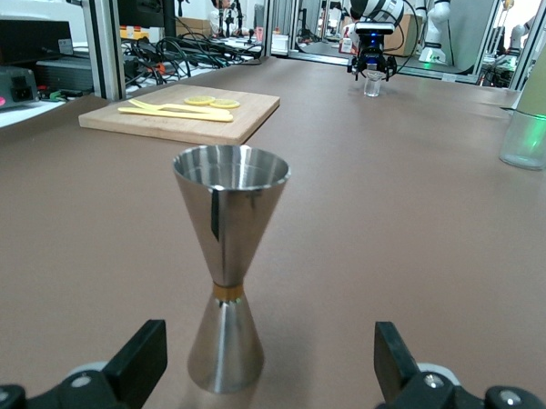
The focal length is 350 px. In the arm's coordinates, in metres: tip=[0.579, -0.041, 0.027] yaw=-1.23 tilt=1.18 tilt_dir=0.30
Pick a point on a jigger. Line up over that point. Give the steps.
Jigger: at (233, 222)
Where the gripper would land: (268, 383)
Gap right in the picture ≈ -0.018 m
Gap up in the picture ≈ -0.003 m
Picture right, in the arm's axes = (cos(yaw), sin(yaw)) = (cos(-1.23), sin(-1.23)) = (0.334, -0.942)
Picture up, in the arm's axes = (-sin(yaw), cos(yaw)) = (0.942, 0.334)
Move = gap right × picture right + gap up × picture up = -0.018 × (0.334, -0.942) + (-0.003) × (0.942, 0.334) = (-0.009, 0.016) m
Target = tip + move = (0.579, -0.041) + (-0.009, 0.016) = (0.570, -0.025) m
Distance to move = √((-0.009)² + 0.016²) = 0.018 m
Already lined up (within 0.02 m)? 0.018 < 0.02, so yes
